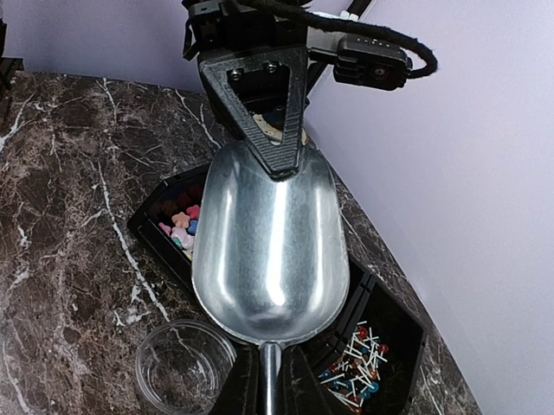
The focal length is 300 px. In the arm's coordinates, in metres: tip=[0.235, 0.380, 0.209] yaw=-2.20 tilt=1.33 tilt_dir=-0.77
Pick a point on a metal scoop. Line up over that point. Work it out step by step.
Metal scoop: pixel (270, 263)
Spot straight below the gripper: (159, 411)
Error right in the picture ≈ 0.001 m
Error up in the picture ≈ 0.045 m
Picture right, in the arm's axes = (cos(yaw), sin(yaw)) = (cos(-2.20), sin(-2.20)) = (-0.589, -0.808)
Picture up, in the arm's axes = (-sin(yaw), cos(yaw)) = (0.808, -0.589)
Move = error right × picture right + error up × picture up = 0.001 × (-0.589, -0.808) + 0.045 × (0.808, -0.589) = (0.036, -0.027) m
Goal = tip + move = (0.235, 0.380) + (0.036, -0.027) = (0.271, 0.353) m
Length of the move = √(0.036² + (-0.027)²) = 0.045 m
Lined up before moving (within 0.02 m)? 0.045 ≥ 0.02, so no
